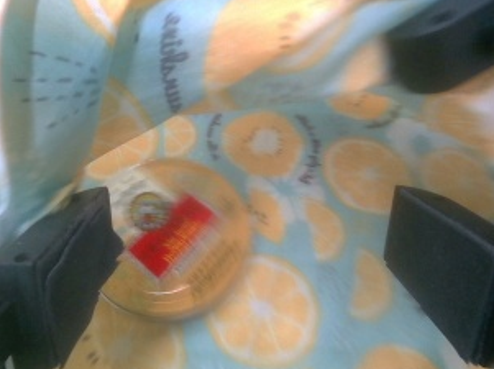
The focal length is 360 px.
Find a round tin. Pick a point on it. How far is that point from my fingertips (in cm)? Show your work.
Where the fingertips would meet: pixel (245, 207), depth ≈ 11.4 cm
Round tin: pixel (174, 233), depth ≈ 16.9 cm
Forward = object depth − fingertip depth = 16.9 − 11.4 = 5.5 cm
Right of the fingertips ≈ -2.9 cm
Down from the fingertips ≈ 1.6 cm
Distance = √(forward² + right² + down²) = √(5.5² + (-2.9)² + 1.6²) = 6.4 cm
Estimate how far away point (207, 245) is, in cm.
16.7
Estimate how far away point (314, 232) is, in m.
0.178
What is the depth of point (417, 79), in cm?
8.8
